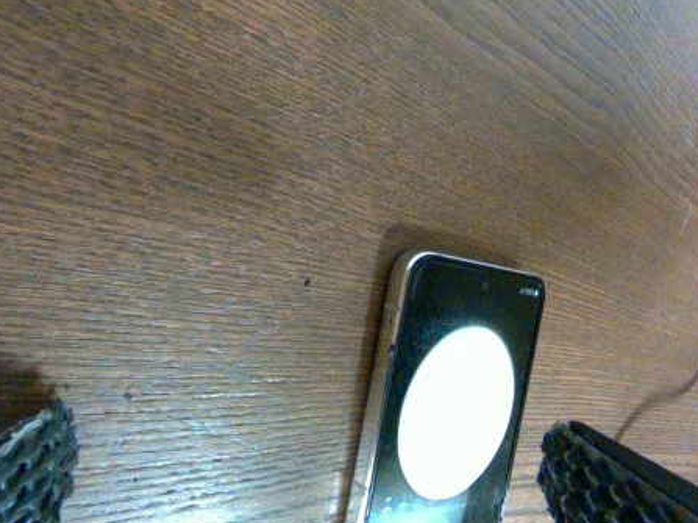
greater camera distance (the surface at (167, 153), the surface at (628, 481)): the surface at (167, 153)
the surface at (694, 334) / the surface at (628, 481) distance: 0.290 m
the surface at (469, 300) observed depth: 0.157 m
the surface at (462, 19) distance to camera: 0.157 m
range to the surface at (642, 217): 0.250 m
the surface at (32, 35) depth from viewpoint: 0.086 m
